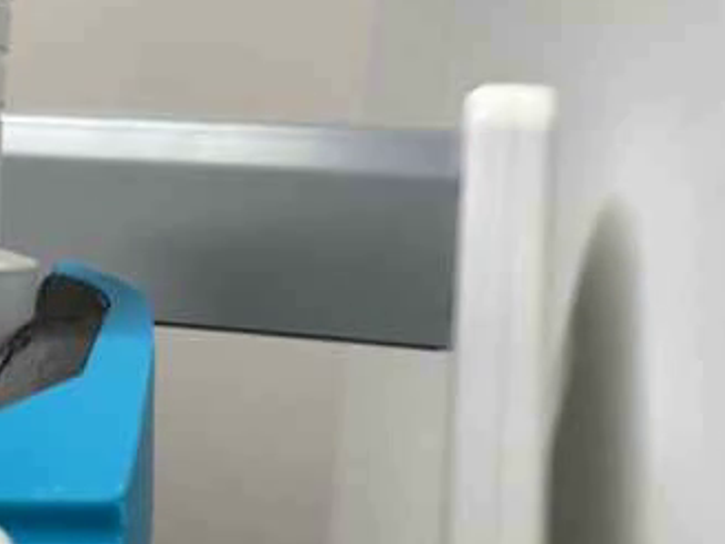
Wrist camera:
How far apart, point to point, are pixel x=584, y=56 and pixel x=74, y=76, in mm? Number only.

684

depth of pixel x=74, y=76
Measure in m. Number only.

0.849

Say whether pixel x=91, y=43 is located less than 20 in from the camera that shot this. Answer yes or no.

no

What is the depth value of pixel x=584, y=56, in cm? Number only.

25.7

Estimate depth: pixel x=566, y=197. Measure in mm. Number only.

260

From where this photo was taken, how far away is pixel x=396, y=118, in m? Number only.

0.441

